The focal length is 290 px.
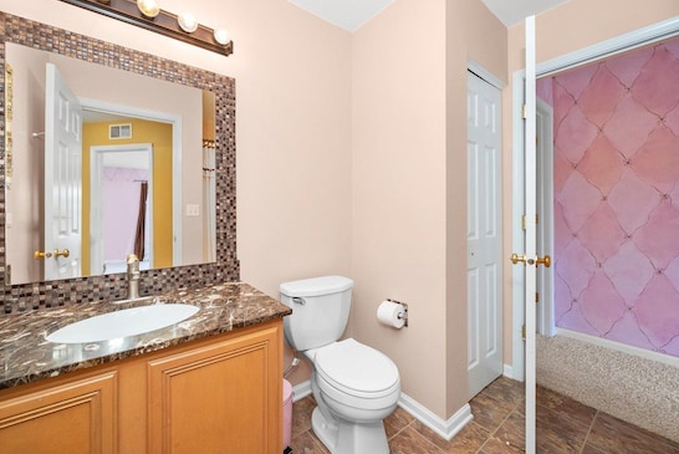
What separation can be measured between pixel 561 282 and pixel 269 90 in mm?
3178

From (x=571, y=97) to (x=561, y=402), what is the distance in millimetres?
2555

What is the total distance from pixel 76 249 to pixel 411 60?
1.93 metres

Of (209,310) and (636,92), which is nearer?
(209,310)

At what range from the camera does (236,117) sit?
158 cm

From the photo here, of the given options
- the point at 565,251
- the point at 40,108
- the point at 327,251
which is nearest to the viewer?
the point at 40,108

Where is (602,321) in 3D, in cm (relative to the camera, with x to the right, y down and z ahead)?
(233, 83, 273)

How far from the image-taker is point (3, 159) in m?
1.02

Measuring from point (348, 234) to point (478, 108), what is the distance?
119cm

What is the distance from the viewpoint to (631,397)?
1.99 m

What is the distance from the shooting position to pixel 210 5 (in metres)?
1.47

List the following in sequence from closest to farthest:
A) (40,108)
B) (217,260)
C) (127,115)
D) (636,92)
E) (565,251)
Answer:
(40,108), (127,115), (217,260), (636,92), (565,251)

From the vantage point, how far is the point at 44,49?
1075 millimetres

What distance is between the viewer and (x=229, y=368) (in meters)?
1.02

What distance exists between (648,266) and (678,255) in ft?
0.63

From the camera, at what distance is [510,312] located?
217cm

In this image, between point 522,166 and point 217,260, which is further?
point 522,166

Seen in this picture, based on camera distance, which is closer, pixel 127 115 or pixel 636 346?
pixel 127 115

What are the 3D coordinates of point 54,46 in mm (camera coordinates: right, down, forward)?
(-1137, -718, 1093)

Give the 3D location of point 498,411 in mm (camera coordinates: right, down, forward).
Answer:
(949, 1105, 1845)

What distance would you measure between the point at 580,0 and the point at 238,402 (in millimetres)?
2828

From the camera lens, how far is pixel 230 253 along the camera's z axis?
1.58 meters

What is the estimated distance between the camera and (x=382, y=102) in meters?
1.90
